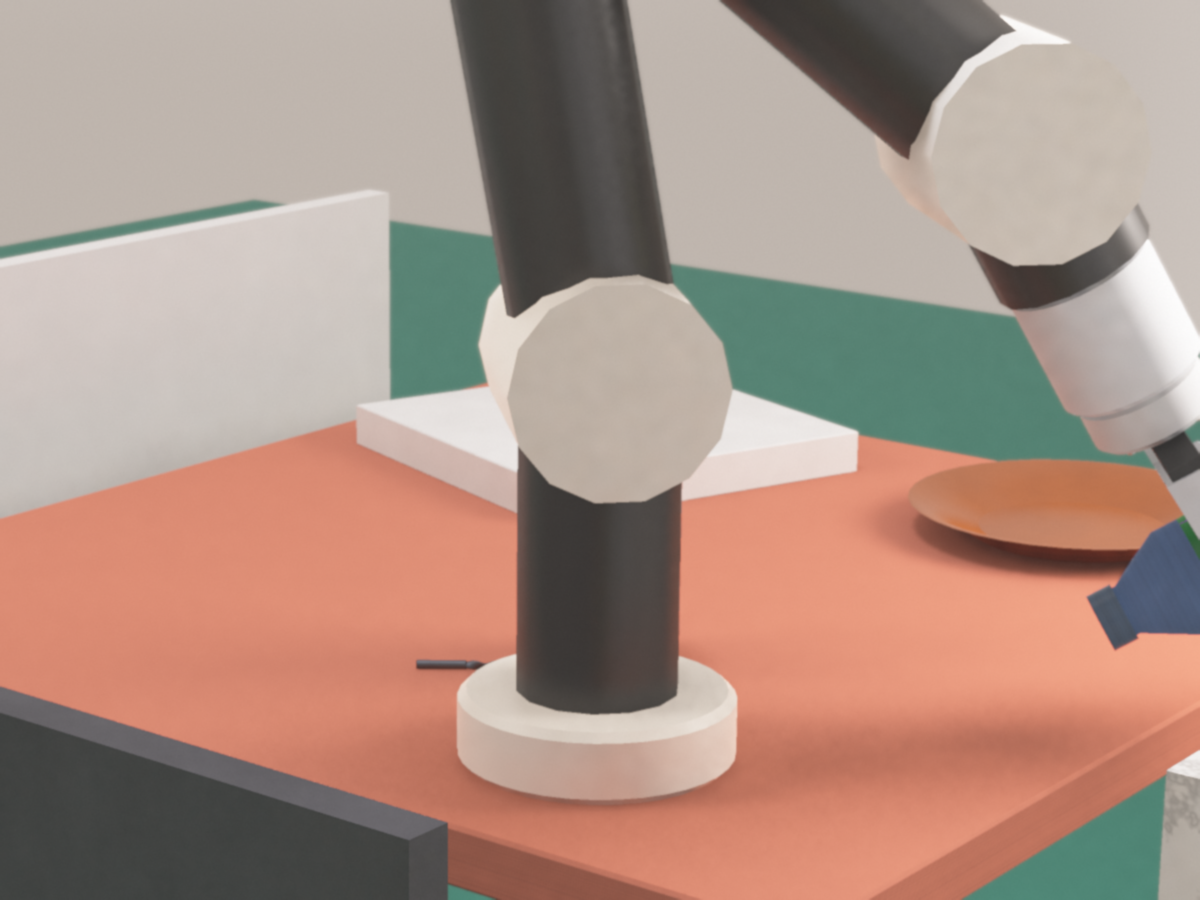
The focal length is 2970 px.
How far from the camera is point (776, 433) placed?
6.284 ft

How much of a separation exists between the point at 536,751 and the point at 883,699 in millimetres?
228

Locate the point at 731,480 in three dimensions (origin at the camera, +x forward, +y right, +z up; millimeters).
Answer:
(1873, 83, -19)

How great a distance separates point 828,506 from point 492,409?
0.827 feet

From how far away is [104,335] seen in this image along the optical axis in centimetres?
204.0

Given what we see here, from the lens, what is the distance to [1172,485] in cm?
135.8

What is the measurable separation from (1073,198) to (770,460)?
1.923ft

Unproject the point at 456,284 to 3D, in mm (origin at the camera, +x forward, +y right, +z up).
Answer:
(6869, -331, 382)

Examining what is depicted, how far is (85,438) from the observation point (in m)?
2.041

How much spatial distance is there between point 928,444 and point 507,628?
12.915 feet

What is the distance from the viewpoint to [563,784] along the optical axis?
4.426 ft

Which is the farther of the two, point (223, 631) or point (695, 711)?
point (223, 631)

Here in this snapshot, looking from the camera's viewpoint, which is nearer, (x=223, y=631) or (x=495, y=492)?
(x=223, y=631)

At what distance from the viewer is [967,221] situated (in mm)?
1318

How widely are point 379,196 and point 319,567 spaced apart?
1.959 feet

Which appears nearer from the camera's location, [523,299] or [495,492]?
[523,299]

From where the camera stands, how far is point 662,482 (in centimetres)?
132.7

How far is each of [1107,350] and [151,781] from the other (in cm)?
52.8

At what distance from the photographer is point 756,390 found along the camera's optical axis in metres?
5.883

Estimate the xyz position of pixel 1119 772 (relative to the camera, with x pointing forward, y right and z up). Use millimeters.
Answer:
(1437, 251, -156)

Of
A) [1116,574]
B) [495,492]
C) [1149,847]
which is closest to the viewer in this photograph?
[1116,574]

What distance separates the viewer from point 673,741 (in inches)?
53.25

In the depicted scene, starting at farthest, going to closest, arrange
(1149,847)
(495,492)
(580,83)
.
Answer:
1. (1149,847)
2. (495,492)
3. (580,83)
